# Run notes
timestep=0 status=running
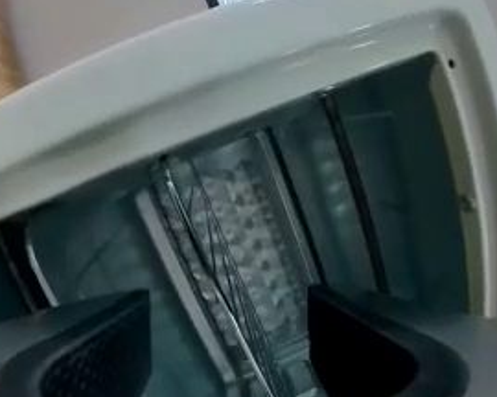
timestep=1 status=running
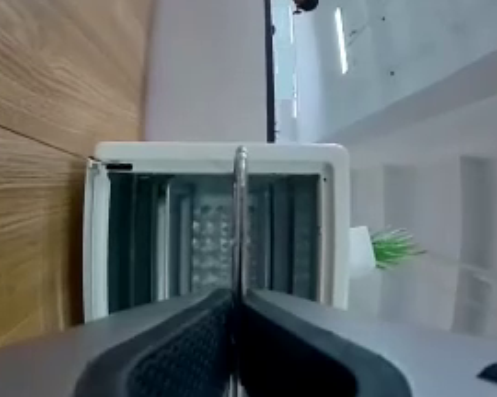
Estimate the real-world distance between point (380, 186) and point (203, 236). 4088 mm
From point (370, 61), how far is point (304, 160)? 4616 mm
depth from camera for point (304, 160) 246 mm
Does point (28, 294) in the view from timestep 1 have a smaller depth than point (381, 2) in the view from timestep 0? No
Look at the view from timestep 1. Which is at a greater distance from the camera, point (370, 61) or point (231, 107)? Point (370, 61)
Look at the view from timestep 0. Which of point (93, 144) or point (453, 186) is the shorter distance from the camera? Point (93, 144)
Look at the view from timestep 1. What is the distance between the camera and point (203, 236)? 477 mm
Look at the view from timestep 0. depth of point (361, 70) 64 mm
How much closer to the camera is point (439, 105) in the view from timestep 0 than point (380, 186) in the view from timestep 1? 3931 mm
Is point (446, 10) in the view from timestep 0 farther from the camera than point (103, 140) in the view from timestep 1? No
